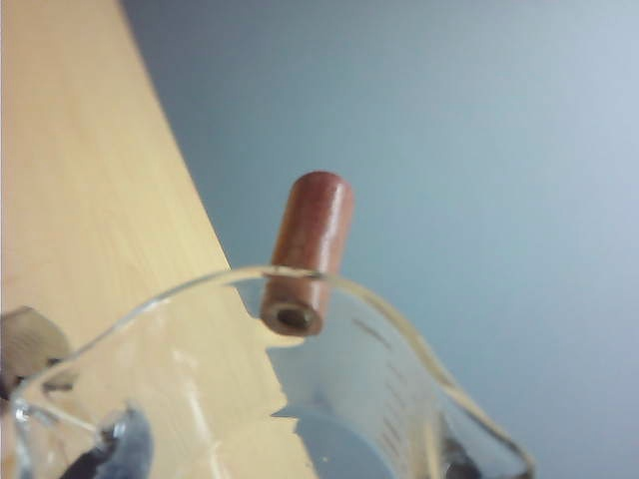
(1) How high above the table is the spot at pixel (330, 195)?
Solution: It's 11.7 inches up.
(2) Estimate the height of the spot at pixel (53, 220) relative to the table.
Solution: It's 0.0 inches up.
